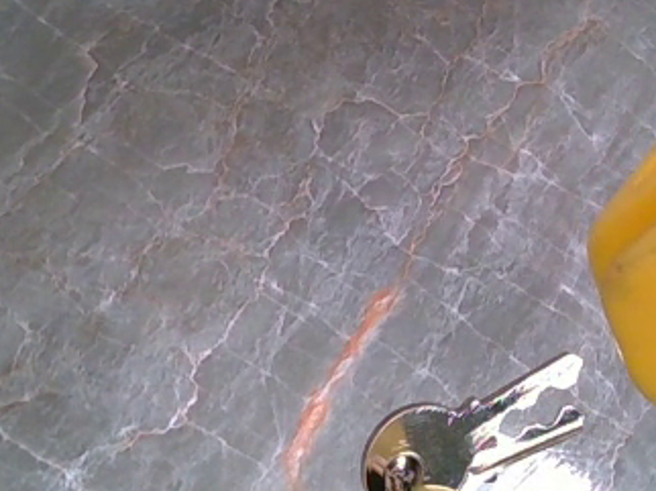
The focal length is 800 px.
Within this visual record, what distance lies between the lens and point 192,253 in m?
0.200

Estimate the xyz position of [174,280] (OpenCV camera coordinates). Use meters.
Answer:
(-0.037, 0.008, 0.197)

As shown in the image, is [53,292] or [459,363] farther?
[459,363]

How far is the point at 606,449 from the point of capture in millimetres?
223

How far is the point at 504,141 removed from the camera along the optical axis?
9.05 inches

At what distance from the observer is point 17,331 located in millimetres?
186

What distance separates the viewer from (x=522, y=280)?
22.4 centimetres

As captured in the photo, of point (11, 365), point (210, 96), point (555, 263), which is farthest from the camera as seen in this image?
point (555, 263)

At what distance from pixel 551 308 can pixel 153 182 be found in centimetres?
11.4

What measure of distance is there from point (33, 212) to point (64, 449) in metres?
0.054

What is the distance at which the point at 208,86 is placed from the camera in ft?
0.681

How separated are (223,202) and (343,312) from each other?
4.1cm

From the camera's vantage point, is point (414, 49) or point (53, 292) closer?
point (53, 292)

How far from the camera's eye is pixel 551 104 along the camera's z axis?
236 mm

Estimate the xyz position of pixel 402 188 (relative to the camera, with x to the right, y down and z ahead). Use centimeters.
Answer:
(2.1, -1.6, 21.8)

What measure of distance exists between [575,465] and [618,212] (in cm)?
14.9

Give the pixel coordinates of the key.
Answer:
(506, 410)

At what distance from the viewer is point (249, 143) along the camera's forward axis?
208 millimetres
